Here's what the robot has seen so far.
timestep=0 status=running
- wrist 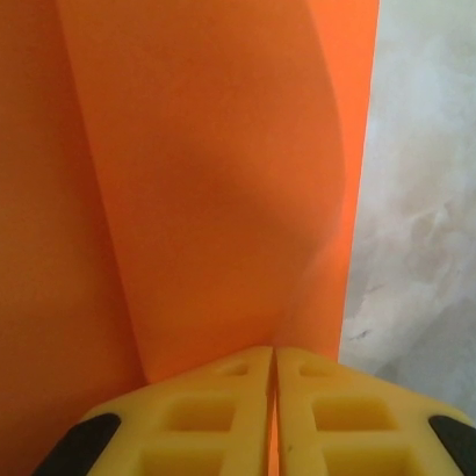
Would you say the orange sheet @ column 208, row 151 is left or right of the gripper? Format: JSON {"result": "left"}
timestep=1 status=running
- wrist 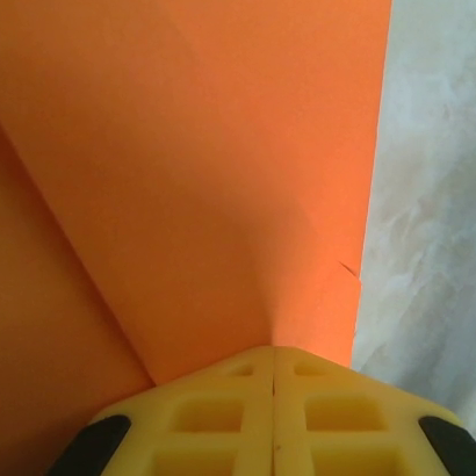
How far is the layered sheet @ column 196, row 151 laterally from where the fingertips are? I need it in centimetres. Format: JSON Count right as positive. {"right_cm": -1.2}
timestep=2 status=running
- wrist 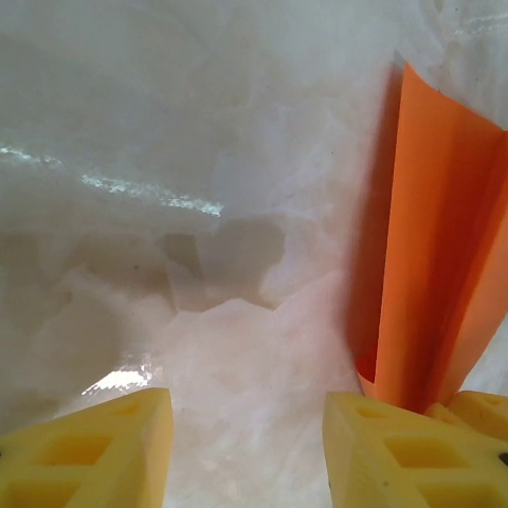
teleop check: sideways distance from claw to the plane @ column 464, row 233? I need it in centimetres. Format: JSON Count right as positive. {"right_cm": 9.0}
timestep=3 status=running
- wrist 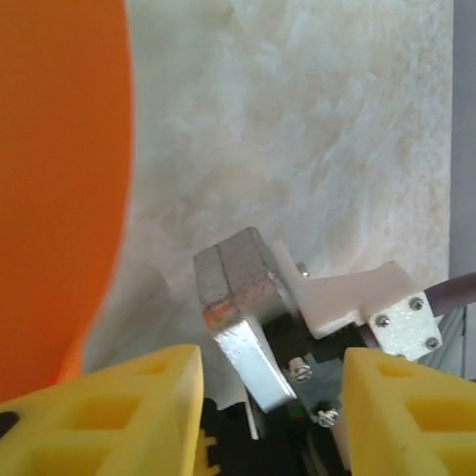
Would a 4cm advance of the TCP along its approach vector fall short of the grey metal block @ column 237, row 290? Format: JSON {"result": false}
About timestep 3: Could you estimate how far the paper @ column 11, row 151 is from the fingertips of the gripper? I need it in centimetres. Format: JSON {"result_cm": 9.6}
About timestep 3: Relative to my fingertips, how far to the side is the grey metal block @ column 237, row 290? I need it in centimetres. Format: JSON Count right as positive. {"right_cm": -0.9}
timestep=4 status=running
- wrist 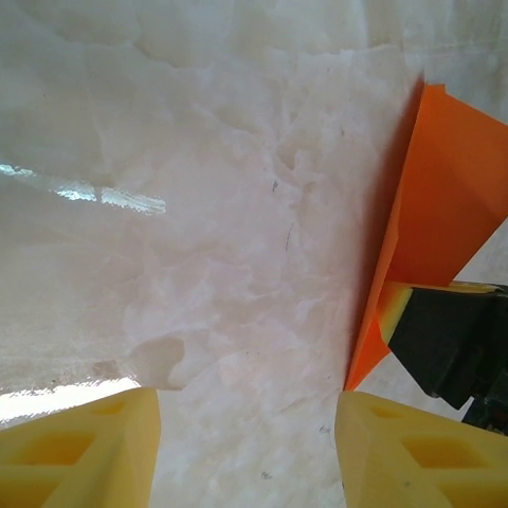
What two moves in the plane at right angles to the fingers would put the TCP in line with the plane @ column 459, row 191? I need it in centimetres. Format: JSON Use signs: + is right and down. {"right_cm": 12.4, "down_cm": 0.0}
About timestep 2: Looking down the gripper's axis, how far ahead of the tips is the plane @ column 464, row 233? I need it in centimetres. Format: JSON {"result_cm": 9.1}
